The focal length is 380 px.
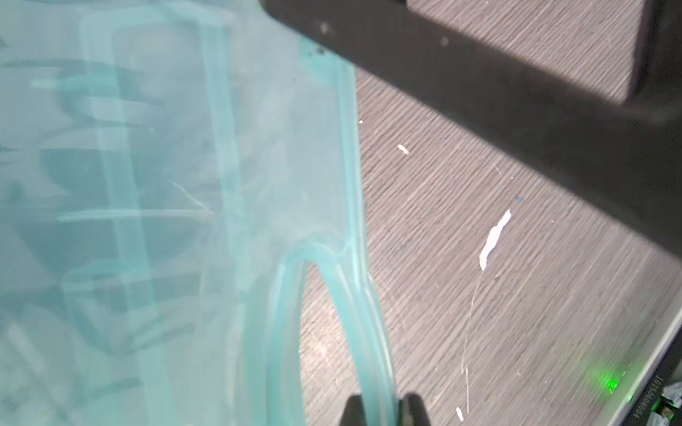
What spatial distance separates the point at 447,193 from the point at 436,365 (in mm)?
85

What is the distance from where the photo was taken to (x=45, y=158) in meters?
0.13

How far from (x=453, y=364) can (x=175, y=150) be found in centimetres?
16.5

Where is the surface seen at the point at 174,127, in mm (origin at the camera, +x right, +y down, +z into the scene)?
(-58, -28, 141)

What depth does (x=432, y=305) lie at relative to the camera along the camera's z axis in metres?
0.20

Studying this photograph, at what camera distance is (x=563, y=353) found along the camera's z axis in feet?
0.76

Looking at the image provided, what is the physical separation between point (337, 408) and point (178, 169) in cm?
12.1

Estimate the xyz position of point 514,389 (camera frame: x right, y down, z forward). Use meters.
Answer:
(0.103, 0.097, 0.219)

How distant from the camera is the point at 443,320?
0.20m

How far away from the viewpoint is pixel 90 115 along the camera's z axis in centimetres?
13.4

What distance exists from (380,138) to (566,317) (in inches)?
6.43

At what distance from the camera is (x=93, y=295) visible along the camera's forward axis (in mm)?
136

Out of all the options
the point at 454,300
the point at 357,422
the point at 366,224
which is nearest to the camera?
the point at 357,422

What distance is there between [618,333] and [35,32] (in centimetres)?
33.9

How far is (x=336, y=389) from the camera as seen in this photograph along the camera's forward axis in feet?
0.59

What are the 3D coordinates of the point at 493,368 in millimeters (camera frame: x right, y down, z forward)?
(87, 83, 212)

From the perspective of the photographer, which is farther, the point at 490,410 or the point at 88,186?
the point at 490,410

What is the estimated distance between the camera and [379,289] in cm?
18.3

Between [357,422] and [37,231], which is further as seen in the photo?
[37,231]

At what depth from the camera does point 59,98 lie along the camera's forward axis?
0.430 feet

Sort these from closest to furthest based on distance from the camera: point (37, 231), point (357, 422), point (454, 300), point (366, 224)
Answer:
point (357, 422)
point (37, 231)
point (366, 224)
point (454, 300)

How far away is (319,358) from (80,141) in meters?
0.12
